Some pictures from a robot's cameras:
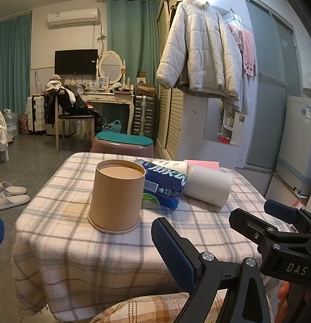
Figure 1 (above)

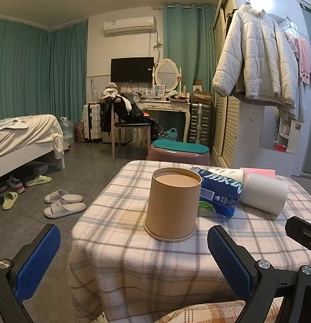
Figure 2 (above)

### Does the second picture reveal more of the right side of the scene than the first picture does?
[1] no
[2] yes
1

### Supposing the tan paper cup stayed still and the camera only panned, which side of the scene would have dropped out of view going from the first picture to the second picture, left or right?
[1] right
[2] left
1

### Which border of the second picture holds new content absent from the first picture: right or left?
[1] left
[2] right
1

